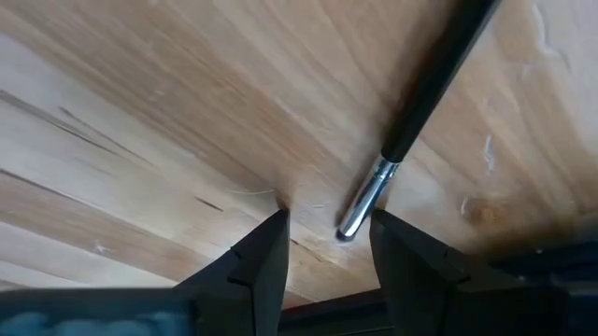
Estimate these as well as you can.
> Need depth of point (x=331, y=265) from the camera.
(A) 69 mm (B) 143 mm
B
> Estimate how far from the lens point (x=125, y=214) is.
(A) 42 mm (B) 26 mm (C) 70 mm (D) 116 mm
D
> I wonder if point (x=380, y=23) is further away from the camera than point (x=89, y=307).
(A) Yes (B) No
A
> Is point (x=164, y=277) or is point (x=476, y=129) the farther one from the camera?
(A) point (x=476, y=129) (B) point (x=164, y=277)
B
> Tell me how far into the scene point (x=262, y=244) sits, measured from the camera.
(A) 46 mm (B) 75 mm (C) 17 mm (D) 28 mm
B
